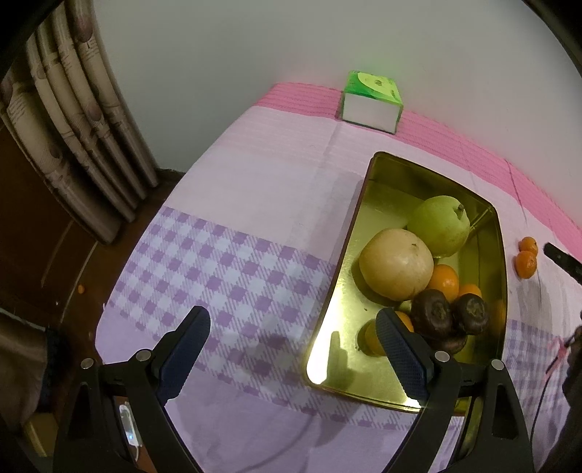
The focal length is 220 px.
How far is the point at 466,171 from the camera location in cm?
27.9

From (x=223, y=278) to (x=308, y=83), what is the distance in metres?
0.440

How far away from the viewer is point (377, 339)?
5.87 inches

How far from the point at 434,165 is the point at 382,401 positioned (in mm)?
321

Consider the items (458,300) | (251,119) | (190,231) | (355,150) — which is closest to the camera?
(458,300)

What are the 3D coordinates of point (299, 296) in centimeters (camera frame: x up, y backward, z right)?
(-4.4, -19.1, 0.7)

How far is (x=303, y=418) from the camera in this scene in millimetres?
143

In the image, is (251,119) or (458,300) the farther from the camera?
(251,119)

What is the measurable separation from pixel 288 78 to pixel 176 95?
37.0 cm

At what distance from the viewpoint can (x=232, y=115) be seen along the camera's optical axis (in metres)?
0.535

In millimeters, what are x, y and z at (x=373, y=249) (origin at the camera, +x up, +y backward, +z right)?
(-3, -171, 65)

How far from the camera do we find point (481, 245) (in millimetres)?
205

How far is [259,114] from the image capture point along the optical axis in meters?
0.331

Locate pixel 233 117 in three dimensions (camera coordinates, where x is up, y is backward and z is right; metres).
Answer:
(0.360, -0.540, -0.163)

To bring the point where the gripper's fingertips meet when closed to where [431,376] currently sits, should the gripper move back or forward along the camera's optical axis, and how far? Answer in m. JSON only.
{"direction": "back", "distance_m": 0.072}

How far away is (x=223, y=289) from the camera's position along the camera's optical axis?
19.4 cm

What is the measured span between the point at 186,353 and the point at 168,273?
5.77 inches

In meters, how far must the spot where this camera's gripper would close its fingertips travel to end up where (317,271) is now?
0.076

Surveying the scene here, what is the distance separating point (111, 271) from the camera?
0.733 m

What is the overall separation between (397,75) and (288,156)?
302 millimetres

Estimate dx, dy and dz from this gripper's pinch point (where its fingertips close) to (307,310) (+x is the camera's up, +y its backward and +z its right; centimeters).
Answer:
(-2.0, -5.6, 1.3)

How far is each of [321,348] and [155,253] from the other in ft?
0.628

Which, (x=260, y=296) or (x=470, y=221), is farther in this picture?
(x=470, y=221)

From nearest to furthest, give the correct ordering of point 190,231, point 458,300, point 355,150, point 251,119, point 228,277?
point 458,300, point 228,277, point 190,231, point 355,150, point 251,119

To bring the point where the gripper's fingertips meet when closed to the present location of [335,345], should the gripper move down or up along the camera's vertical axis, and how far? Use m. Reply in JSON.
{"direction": "down", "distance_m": 0.049}

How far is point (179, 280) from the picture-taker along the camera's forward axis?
0.648 feet

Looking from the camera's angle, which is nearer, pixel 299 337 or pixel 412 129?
pixel 299 337
